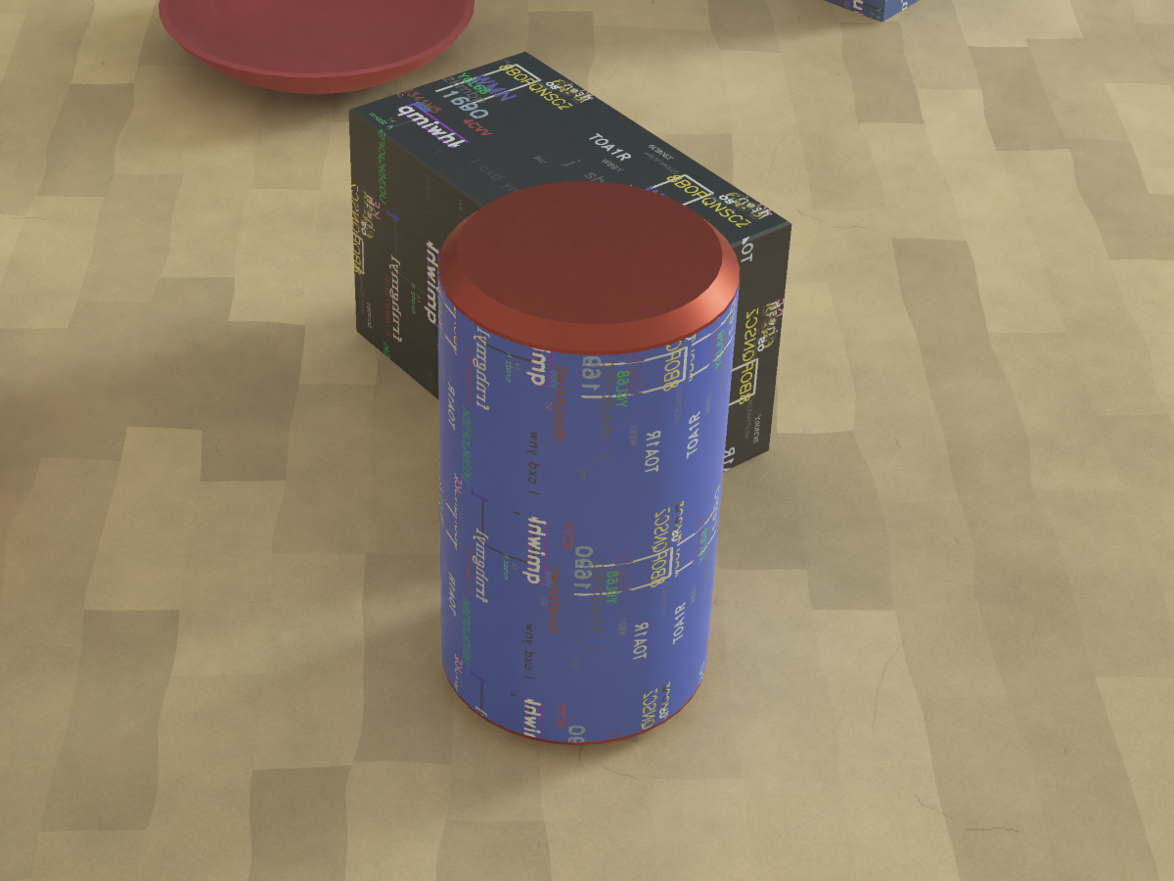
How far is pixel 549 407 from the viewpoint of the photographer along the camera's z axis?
0.48 metres

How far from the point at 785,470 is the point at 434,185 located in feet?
0.41

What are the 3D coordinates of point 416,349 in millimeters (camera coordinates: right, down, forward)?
(-49, -26, 653)

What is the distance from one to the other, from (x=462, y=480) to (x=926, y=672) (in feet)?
0.45

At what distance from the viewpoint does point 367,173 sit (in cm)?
63.8

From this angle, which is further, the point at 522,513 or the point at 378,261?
the point at 378,261

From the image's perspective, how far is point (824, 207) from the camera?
0.75 m

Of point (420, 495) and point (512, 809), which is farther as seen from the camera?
point (420, 495)

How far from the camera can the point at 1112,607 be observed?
23.26 inches

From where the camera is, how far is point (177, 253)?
0.71 metres

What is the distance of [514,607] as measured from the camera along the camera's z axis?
517mm

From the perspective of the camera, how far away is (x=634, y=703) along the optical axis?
1.754 ft

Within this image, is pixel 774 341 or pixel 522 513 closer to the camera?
pixel 522 513

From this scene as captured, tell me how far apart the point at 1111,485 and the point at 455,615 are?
0.20 meters

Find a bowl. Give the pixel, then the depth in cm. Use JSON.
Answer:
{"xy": [315, 39], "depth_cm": 82.1}

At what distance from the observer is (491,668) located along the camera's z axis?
20.96 inches

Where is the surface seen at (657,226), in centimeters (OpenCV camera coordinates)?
(1.6, -4.7, 50.2)

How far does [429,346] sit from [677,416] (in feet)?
0.56
